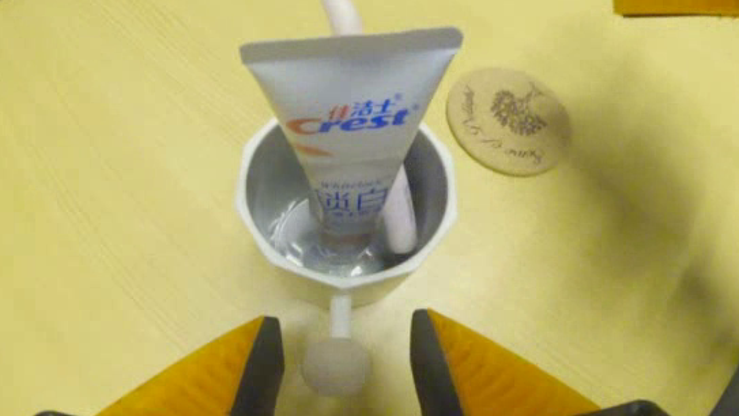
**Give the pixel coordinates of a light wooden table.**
(41, 191)

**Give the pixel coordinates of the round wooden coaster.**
(509, 120)

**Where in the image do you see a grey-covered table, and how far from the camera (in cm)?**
I don't see the grey-covered table anywhere in the frame.

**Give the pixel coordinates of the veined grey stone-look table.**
I don't see the veined grey stone-look table anywhere in the frame.

